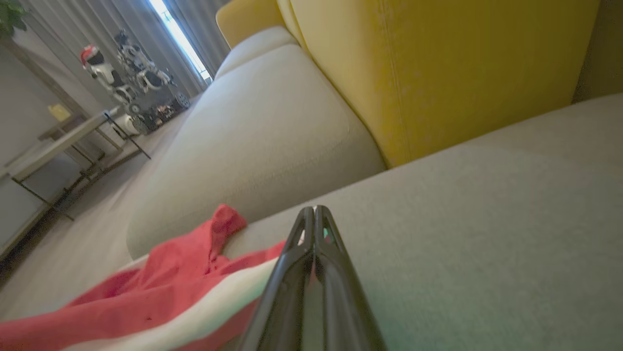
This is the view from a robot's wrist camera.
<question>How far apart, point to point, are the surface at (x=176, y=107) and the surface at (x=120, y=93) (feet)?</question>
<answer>About 2.4 ft.</answer>
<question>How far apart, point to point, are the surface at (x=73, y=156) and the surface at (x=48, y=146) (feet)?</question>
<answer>About 0.7 ft.</answer>
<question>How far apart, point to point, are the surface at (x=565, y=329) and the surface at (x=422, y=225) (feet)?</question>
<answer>About 0.3 ft.</answer>
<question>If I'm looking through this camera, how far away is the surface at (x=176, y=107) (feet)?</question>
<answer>Its depth is about 9.3 ft.</answer>
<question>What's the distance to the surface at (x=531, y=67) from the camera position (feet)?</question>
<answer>1.0 ft or so.</answer>
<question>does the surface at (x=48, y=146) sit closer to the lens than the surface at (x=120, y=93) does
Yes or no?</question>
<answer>yes</answer>
